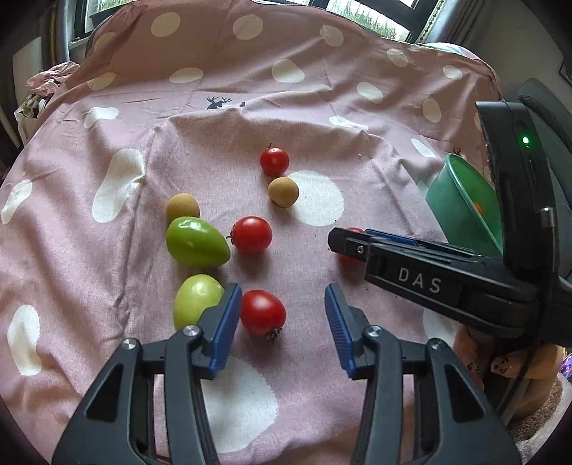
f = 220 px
Prompt: I'm curious how wide the red fruit located at <251, 234> is. (Unit: mm) No need to be exact.
Response: 28 millimetres

Prompt: Estimate depth: the green bowl. (Unit: mm) No need to be exact.
Response: 159 millimetres

Prompt: How far into the scene is the red fruit located at <251, 234>, counting from the camera? (Unit: mm) No need to be exact.
Response: 149 millimetres

Prompt: what depth is the cloth located at <366, 113> at
(Unit: mm) No need to be exact.
Response: 373 millimetres

